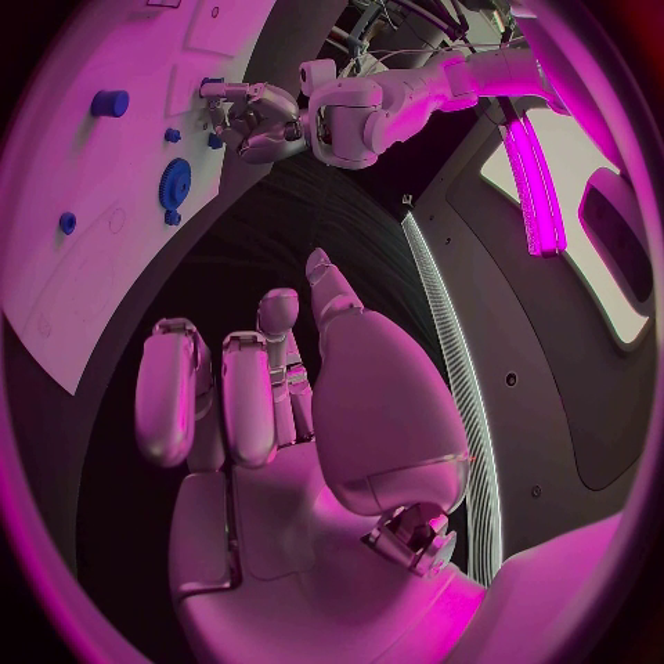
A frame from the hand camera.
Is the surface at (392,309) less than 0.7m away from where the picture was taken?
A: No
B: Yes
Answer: A
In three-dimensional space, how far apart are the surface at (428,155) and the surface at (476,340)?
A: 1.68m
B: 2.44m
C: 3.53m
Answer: B
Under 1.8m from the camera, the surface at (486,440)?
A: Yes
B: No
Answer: A
